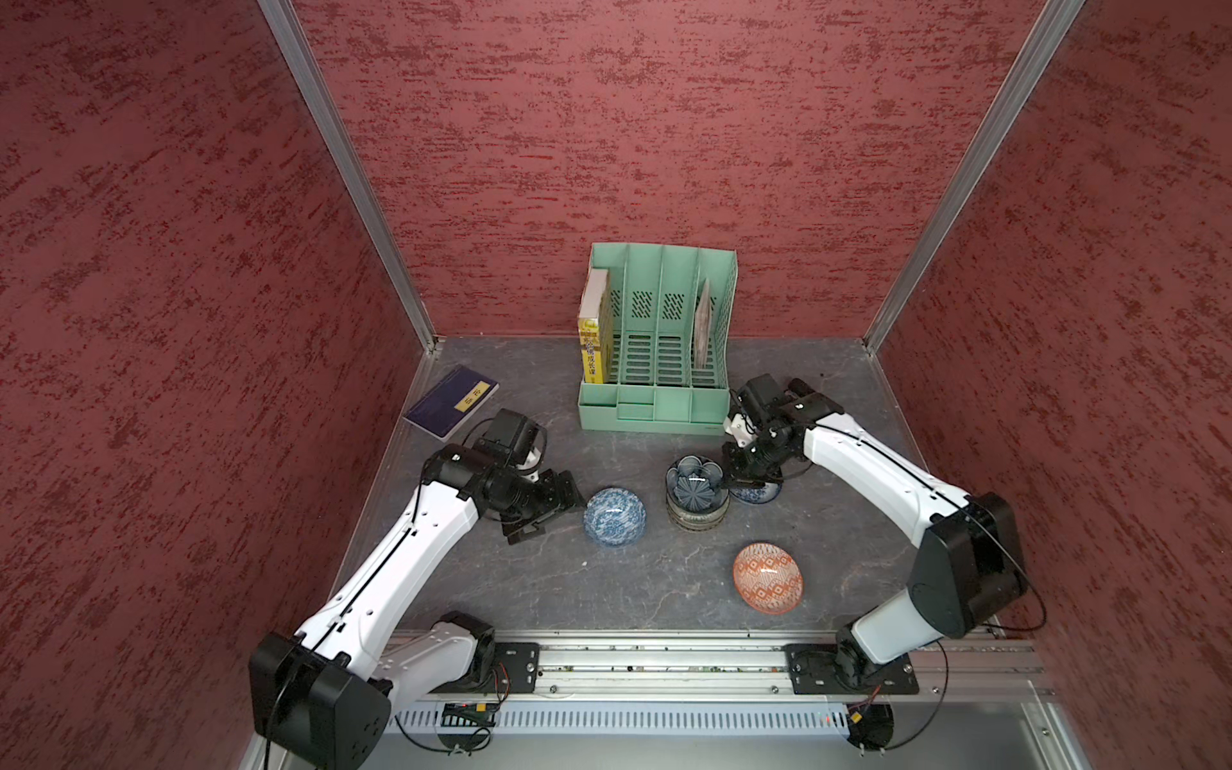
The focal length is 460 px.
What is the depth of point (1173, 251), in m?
0.577
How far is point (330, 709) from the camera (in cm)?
36.8
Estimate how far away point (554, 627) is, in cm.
80.2
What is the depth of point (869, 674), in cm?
64.6
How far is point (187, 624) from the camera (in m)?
0.591
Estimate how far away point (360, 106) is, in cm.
83.0
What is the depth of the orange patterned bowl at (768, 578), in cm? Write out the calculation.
Edges: (746, 600), (791, 555)
True span ~ 11.2 cm
Span in pixels = sqrt((791 - 746)**2 + (600 - 555)**2) = 64 px
Distance from the camera = focal length * true span / span in pixels = 460 * 11.2 / 64 = 80.5 cm
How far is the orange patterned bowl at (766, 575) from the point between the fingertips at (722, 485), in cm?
18.2
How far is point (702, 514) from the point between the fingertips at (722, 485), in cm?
6.6
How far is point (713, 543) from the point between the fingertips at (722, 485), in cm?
13.4
